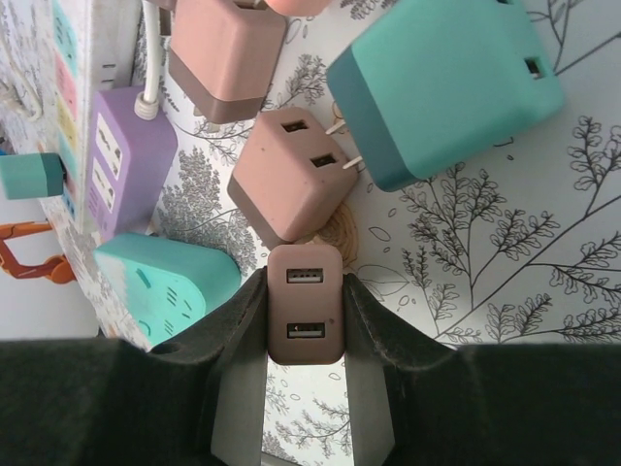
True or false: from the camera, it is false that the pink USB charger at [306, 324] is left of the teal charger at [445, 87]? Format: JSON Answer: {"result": "false"}
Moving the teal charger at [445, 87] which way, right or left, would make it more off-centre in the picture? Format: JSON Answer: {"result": "right"}
